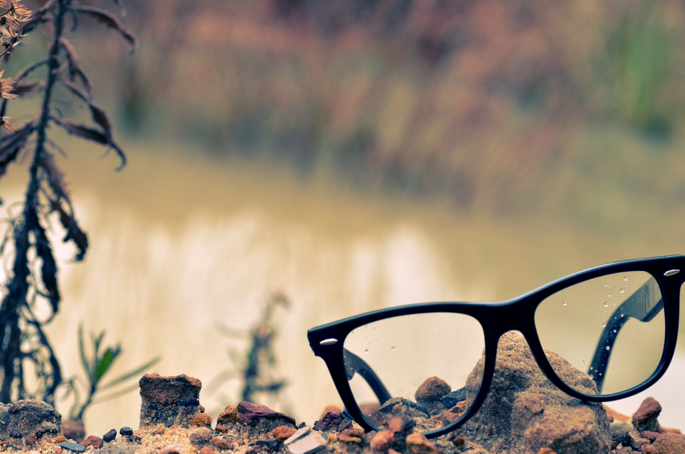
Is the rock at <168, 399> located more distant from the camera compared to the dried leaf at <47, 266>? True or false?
False.
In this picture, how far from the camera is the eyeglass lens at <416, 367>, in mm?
Approximately 200 mm.
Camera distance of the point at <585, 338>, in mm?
Estimated at 205 mm.
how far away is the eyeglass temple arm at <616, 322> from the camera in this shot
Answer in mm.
209 mm, roughly.
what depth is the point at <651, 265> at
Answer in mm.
It's about 196 mm away.
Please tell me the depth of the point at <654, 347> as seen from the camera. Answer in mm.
207 mm or so.
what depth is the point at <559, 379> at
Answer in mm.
186 mm or so.
